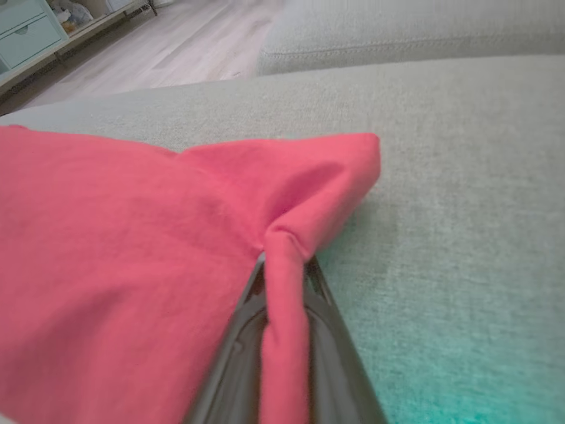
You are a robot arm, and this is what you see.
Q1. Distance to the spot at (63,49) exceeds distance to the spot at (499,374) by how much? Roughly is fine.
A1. 196 cm

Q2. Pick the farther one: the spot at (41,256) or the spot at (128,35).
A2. the spot at (128,35)

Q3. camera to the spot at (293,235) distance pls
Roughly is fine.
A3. 9 cm

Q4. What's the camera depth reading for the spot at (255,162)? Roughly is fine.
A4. 12 cm

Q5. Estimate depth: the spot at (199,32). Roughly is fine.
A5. 186 cm

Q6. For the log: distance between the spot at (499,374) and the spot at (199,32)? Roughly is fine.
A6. 220 cm

